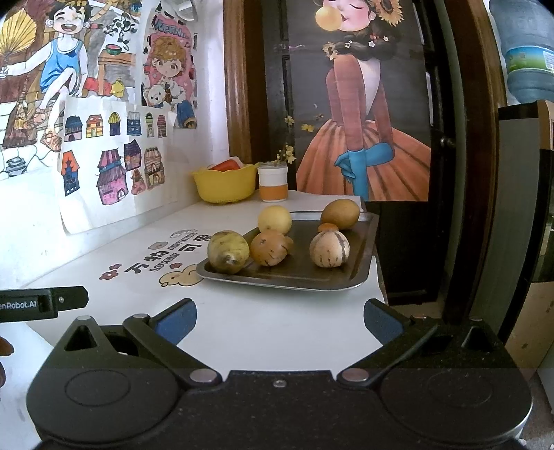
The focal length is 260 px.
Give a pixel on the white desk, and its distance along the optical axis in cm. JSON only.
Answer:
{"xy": [242, 322], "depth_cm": 22.7}

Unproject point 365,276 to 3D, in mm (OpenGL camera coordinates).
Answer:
(84, -37, -245)

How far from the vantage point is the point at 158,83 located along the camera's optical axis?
540 mm

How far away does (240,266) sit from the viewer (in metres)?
0.292

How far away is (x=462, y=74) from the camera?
0.702 metres

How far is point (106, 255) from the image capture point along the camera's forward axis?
38.9 cm

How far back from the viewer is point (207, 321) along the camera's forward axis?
22.9 cm

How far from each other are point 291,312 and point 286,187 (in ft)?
1.708

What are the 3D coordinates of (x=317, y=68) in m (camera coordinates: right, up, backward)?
(0.155, 0.693, -0.883)

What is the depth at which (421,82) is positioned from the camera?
846 millimetres

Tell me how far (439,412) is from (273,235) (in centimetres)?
29.2

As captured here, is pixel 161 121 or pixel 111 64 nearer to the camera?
pixel 111 64

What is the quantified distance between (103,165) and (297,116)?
30.47 inches

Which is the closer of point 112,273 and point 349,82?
point 112,273

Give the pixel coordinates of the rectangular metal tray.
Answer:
[360,256]

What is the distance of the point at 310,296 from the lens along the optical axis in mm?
259

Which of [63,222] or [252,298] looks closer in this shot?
[252,298]

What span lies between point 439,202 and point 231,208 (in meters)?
0.931

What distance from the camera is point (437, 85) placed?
839mm
